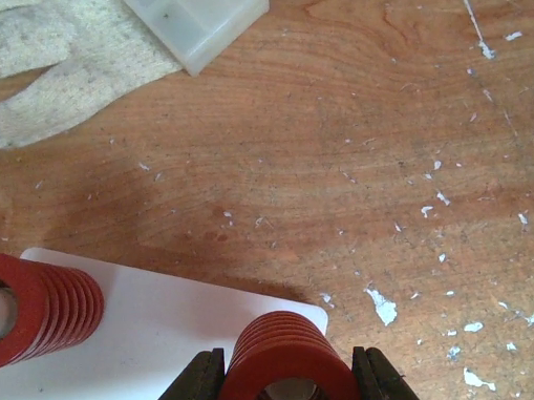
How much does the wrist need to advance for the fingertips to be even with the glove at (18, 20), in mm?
118 mm

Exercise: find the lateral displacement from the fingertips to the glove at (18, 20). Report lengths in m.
0.116 m to the left

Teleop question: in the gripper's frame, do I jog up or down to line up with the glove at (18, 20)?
up

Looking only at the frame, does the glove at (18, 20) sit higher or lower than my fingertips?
higher

